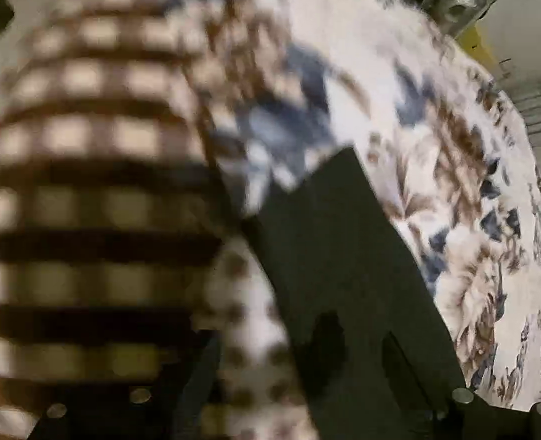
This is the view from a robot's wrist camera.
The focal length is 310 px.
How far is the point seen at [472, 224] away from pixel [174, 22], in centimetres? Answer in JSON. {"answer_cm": 30}
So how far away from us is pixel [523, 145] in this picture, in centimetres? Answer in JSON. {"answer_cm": 55}
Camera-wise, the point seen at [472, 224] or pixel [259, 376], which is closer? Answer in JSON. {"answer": "pixel [259, 376]"}
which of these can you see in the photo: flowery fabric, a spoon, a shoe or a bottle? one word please fabric
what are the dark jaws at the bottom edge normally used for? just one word gripping
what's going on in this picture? a close-up from a gripper's camera shows a plain dark strip lying on floral fabric, with blurry brown and cream checked cloth on the left.
